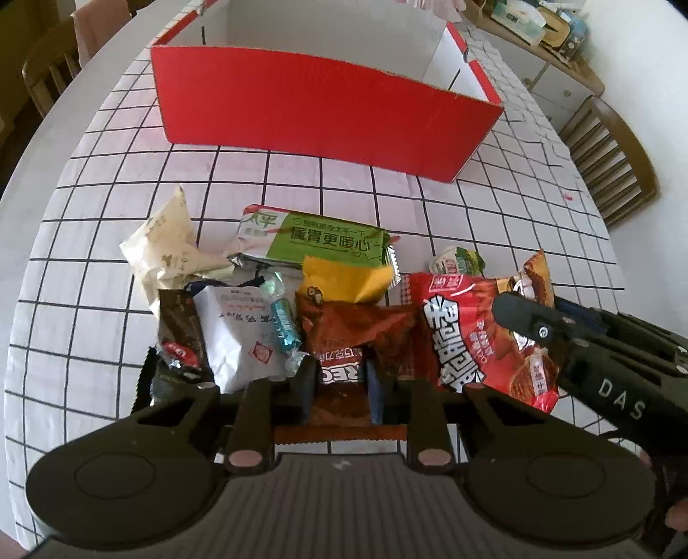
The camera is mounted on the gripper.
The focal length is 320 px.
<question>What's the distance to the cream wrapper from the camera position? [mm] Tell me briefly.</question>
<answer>The distance from the camera to the cream wrapper is 170 millimeters.</answer>
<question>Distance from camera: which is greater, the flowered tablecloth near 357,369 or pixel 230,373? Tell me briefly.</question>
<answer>This photo doesn't show any flowered tablecloth.</answer>
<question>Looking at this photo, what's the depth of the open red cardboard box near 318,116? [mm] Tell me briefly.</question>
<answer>The camera sees the open red cardboard box near 318,116 at a depth of 225 millimeters.</answer>
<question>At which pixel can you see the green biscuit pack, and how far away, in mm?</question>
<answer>318,240, 219 millimeters</answer>
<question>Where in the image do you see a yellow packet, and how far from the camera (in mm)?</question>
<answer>340,279, 194 millimeters</answer>
